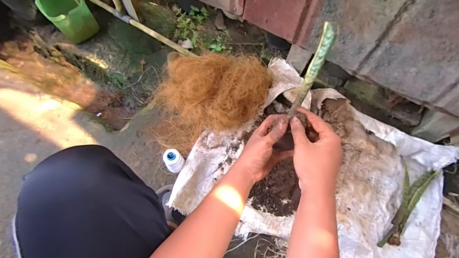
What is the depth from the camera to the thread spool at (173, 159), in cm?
73.9
